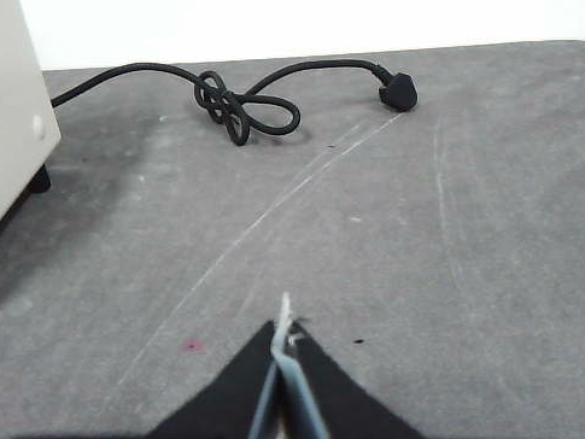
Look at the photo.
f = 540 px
### how far away is the surface at (x=449, y=407) from the camera in this shot
Give it in cm. Roughly is fine. Reply in plain English.
25 centimeters, roughly.

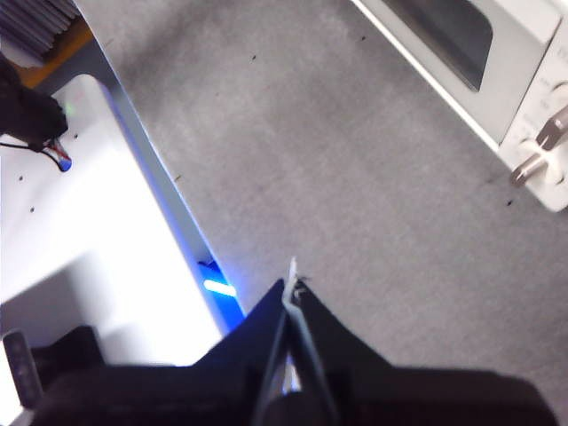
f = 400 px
### how far away is the surface at (x=238, y=243) from the camera in this shot
Give it in cm. Roughly is fine. Reply in plain English.
41 centimeters, roughly.

